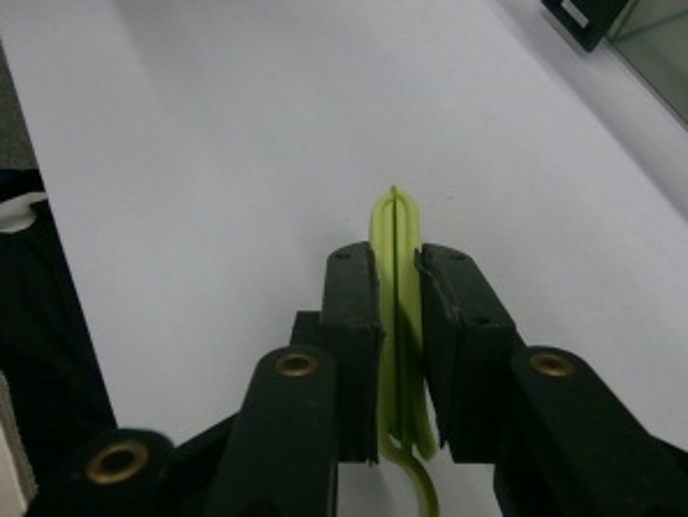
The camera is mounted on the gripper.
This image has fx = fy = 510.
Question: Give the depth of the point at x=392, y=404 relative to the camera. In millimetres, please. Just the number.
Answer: 86

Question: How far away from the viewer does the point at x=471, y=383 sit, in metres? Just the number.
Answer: 0.072

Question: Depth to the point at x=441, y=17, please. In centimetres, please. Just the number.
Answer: 17.0

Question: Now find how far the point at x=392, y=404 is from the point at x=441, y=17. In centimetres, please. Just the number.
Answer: 13.9

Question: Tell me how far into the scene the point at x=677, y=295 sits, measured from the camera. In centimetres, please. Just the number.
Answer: 12.9

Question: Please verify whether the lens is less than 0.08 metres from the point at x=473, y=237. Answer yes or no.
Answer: No.

